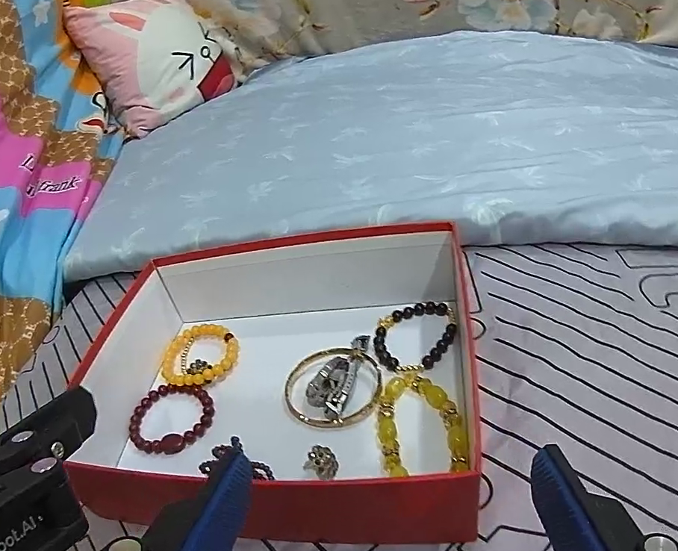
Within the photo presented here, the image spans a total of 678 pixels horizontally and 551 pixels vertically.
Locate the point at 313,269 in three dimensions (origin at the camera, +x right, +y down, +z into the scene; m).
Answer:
(-0.018, -0.005, 0.326)

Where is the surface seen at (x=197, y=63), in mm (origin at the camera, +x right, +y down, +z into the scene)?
(-324, -482, 932)

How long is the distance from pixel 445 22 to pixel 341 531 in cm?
108.2

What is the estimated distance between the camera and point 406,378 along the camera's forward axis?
10.48 inches

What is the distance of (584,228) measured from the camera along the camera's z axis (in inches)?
13.15

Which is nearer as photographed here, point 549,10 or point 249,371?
point 249,371

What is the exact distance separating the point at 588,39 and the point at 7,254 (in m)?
1.182

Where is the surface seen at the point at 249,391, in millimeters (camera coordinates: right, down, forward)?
(-60, 75, 294)

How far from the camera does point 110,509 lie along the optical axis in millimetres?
218

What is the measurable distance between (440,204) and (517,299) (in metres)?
0.106

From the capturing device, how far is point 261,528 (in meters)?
0.195

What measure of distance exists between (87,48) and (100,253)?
62.3 centimetres

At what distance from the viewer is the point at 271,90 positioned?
88.8 centimetres

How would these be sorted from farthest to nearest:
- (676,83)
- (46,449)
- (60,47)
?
(60,47) → (676,83) → (46,449)

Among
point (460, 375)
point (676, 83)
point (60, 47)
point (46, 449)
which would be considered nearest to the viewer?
point (46, 449)

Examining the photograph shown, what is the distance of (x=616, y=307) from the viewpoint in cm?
28.1

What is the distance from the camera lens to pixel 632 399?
219 millimetres

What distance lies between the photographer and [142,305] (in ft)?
1.055

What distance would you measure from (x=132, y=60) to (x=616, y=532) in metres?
1.015

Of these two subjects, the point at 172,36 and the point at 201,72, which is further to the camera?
the point at 201,72

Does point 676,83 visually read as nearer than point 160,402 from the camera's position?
No

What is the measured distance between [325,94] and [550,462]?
30.50 inches

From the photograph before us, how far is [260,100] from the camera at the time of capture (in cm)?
83.4
